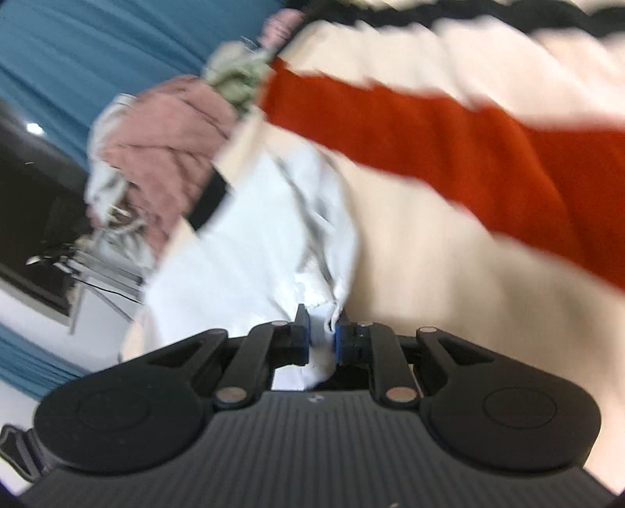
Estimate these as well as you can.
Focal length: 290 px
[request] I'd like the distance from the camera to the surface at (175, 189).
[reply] 802 millimeters
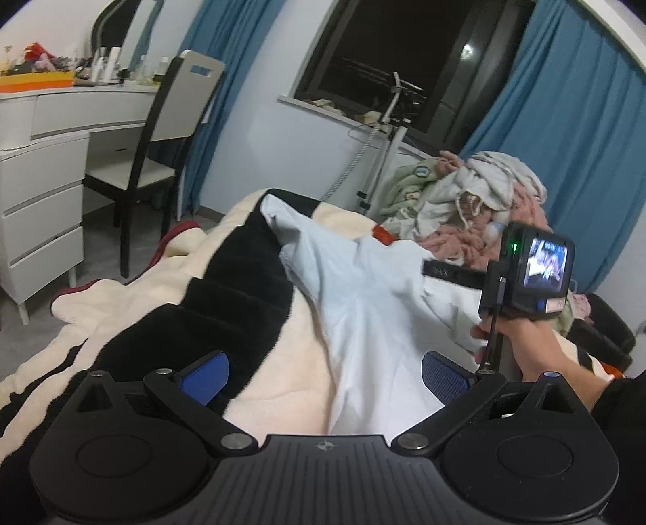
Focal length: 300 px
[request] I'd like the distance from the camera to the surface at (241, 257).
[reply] 306 millimeters
